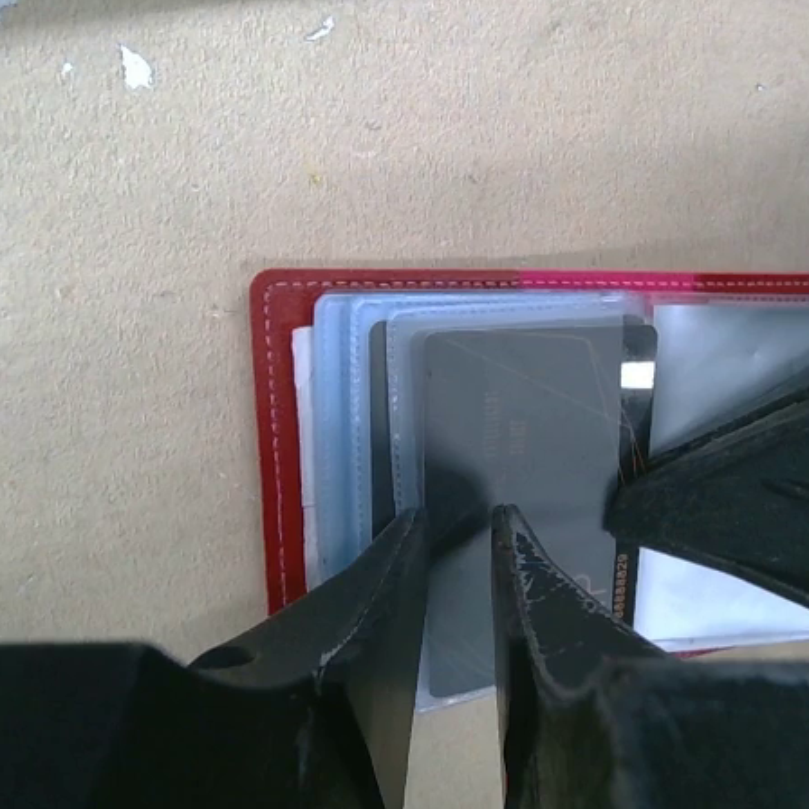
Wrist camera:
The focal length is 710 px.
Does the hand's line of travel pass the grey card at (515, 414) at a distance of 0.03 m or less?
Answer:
yes
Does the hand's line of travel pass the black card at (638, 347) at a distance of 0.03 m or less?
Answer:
no
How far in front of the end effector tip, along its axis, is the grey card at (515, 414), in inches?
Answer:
about 0.8 in
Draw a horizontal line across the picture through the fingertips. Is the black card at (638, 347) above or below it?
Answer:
above
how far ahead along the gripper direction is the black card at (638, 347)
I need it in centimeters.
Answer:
about 3.7 cm
